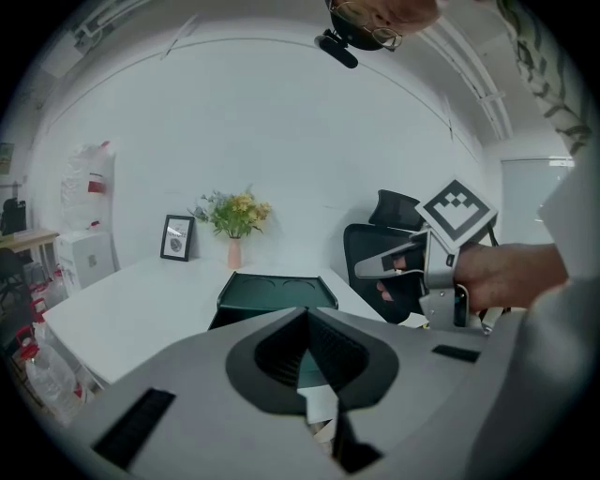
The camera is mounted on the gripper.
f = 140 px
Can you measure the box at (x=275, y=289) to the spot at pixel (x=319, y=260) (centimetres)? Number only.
42.6

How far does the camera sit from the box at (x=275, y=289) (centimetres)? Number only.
31.9

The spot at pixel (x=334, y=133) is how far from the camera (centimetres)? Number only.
61.5

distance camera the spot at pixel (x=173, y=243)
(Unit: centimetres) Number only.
51.1

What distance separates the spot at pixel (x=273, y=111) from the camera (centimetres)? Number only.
53.6

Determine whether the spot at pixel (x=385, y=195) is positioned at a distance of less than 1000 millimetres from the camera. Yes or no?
yes

